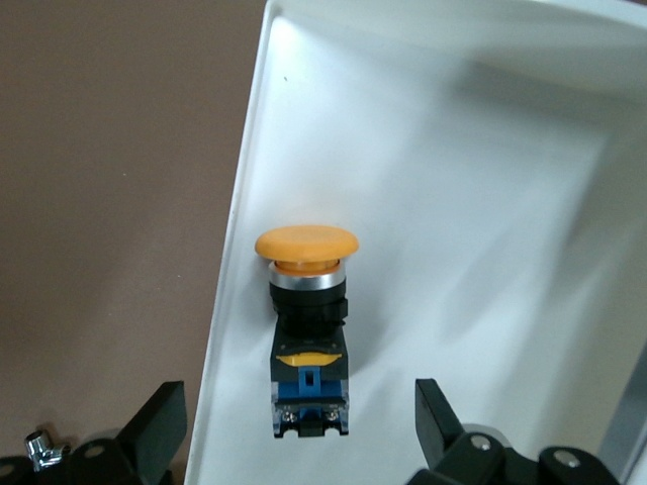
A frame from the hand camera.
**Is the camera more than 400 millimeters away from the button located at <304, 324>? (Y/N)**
N.

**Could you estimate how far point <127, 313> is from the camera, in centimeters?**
39.2

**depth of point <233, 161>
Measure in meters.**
0.360

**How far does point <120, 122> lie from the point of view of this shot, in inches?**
13.6

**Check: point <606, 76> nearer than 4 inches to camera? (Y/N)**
N.

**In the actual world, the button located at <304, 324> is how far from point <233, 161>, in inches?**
9.5

